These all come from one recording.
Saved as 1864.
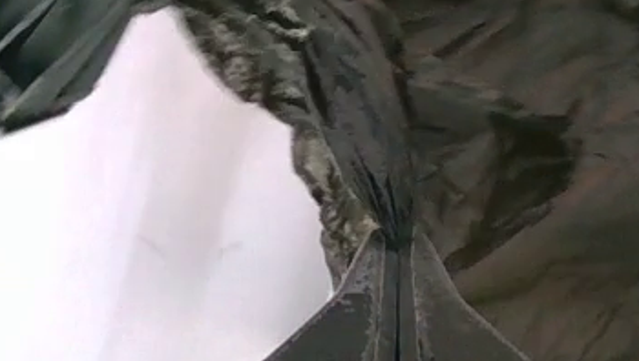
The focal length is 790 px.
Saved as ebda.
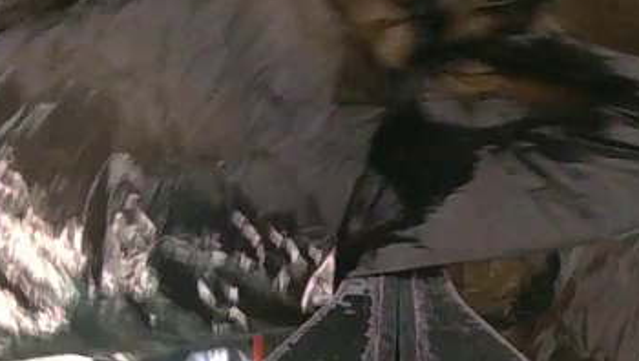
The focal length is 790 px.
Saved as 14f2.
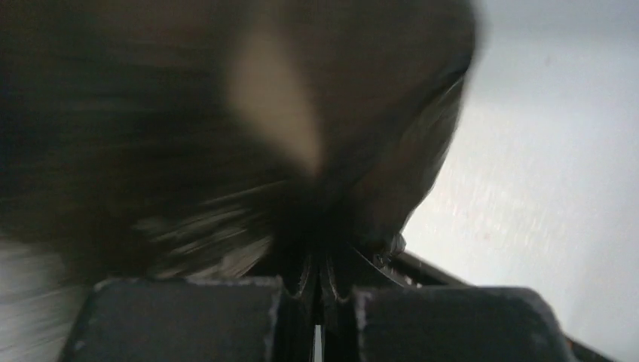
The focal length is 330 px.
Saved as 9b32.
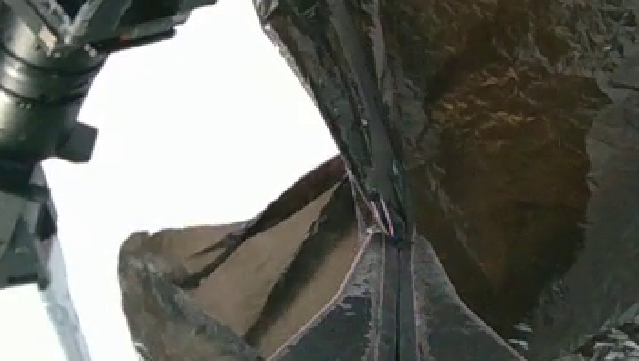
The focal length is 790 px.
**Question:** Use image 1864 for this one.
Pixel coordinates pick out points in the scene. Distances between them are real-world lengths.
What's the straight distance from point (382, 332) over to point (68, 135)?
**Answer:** Approx. 80.1 centimetres.

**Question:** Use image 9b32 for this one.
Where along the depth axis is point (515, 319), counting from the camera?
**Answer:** Approx. 16.3 centimetres.

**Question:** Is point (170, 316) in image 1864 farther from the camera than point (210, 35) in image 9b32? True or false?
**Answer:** True.

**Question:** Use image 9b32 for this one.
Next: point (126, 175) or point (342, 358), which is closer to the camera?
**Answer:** Point (342, 358).

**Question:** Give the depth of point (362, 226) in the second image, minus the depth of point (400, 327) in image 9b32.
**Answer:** 3.0 centimetres.

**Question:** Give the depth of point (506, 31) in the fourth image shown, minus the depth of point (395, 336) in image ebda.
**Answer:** 8.3 centimetres.

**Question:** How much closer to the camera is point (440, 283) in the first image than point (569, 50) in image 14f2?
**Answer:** 12.2 centimetres.

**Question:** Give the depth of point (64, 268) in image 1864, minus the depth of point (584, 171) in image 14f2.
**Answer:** 63.5 centimetres.

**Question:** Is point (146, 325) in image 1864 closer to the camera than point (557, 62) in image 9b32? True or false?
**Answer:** False.

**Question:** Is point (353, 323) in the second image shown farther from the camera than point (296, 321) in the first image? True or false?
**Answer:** False.

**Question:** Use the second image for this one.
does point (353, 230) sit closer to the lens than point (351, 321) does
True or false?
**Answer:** False.

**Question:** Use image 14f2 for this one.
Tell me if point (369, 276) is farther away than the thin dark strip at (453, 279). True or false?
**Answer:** False.

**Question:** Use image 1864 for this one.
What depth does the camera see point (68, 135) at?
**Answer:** Approx. 84.7 centimetres.

